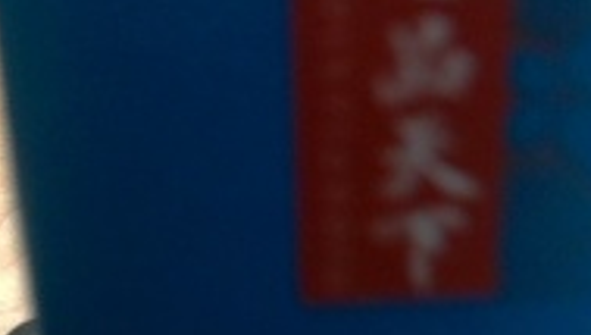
Q1. I want to know how far pixel (x=139, y=252) is from the camera.
A1. Estimated at 50 millimetres.

Q2. I want to know how far pixel (x=148, y=101) is from the camera.
A2. Estimated at 48 millimetres.

Q3. I want to know how far pixel (x=289, y=164) is from the camera.
A3. Estimated at 49 millimetres.

Q4. I want to know how far pixel (x=567, y=82) is from the camera.
A4. Estimated at 49 millimetres.

Q5. I want to know how far pixel (x=114, y=183) is from the camera.
A5. Estimated at 48 millimetres.

Q6. I want to know how far pixel (x=154, y=4) is from the camera.
A6. Estimated at 46 millimetres.

